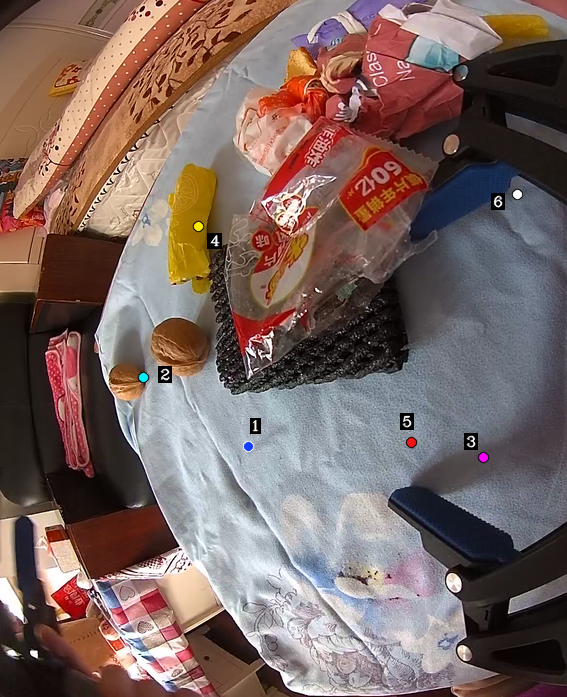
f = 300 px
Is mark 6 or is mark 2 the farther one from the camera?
Mark 2

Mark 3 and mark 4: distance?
About 0.192 m

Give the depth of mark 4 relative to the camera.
About 0.169 m

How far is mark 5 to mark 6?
About 0.111 m

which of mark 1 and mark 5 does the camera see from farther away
Mark 1

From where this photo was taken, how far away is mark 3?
About 0.087 m

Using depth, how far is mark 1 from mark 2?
About 0.129 m

